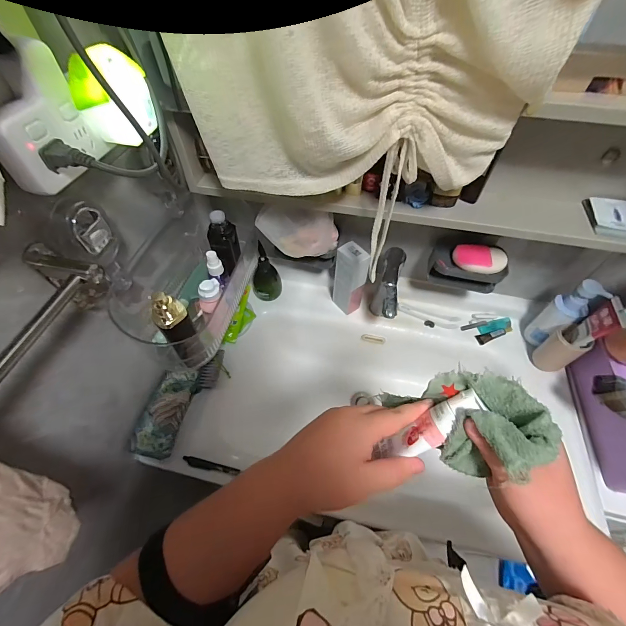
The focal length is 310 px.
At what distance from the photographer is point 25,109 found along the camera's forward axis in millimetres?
277

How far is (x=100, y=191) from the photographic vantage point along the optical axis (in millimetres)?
407

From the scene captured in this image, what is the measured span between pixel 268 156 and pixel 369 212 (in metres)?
0.18

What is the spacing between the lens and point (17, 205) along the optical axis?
0.33 m

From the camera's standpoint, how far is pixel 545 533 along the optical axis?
227 millimetres

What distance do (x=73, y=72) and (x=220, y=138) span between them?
0.503 ft

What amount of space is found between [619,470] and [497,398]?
0.48 meters

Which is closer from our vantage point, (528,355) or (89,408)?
(89,408)

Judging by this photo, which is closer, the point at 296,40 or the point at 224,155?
the point at 296,40

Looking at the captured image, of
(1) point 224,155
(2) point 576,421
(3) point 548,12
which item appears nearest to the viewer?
(3) point 548,12

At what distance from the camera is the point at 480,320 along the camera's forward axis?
2.390 feet

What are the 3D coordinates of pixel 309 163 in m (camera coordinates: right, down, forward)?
(-0.004, -0.189, 0.398)

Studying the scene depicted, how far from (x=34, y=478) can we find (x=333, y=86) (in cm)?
51.5

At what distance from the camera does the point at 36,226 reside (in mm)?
337

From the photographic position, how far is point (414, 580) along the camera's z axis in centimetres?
20.1

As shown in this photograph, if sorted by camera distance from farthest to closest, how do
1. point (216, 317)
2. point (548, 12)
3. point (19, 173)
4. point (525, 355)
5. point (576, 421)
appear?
point (525, 355)
point (576, 421)
point (216, 317)
point (19, 173)
point (548, 12)

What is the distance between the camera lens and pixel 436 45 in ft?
0.93

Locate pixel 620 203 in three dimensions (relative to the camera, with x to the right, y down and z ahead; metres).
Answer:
(0.474, -0.169, 0.484)

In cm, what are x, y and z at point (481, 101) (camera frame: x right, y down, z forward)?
(17.3, -21.8, 32.3)

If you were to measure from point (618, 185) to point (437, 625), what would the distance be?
2.090 ft

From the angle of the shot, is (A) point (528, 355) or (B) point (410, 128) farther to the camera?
(A) point (528, 355)

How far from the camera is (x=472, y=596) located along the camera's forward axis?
7.38 inches

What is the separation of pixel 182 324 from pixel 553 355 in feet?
2.25
